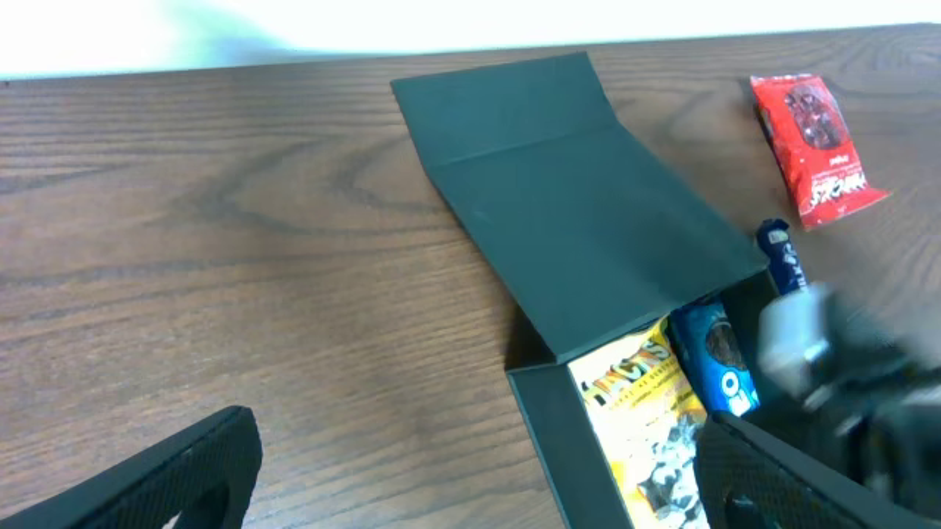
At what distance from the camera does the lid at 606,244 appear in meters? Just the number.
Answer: 0.341
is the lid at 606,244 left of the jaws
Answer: no
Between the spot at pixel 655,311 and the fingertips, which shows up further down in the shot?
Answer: the fingertips
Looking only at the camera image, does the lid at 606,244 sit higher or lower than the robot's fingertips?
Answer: higher
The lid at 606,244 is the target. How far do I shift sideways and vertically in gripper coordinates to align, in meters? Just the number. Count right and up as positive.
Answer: 0.094, -0.065
